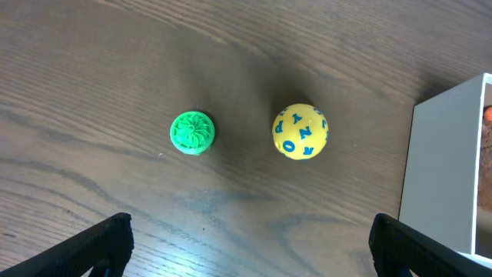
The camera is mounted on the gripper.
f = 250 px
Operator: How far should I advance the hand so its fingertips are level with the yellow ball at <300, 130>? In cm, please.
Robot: 17.1 centimeters or so.
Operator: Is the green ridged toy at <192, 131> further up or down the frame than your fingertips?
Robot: In the frame, the green ridged toy at <192, 131> appears further up.
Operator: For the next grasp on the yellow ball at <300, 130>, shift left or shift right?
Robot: Right, as far as I can tell.
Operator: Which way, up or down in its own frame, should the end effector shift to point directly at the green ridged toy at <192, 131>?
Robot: For pointing at the green ridged toy at <192, 131>, the required vertical shift in the end effector's frame is down.
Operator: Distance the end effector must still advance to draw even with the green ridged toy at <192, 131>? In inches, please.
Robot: Close to 7.6 inches.
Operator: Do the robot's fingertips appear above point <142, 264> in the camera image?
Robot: Yes.
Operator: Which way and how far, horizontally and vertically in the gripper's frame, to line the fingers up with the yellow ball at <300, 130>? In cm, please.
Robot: Aligning the claw with the yellow ball at <300, 130> in the end effector's frame takes 5.6 centimeters right and 3.7 centimeters down.
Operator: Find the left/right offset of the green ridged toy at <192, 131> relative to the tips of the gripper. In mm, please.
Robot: For the green ridged toy at <192, 131>: 64 millimeters left.
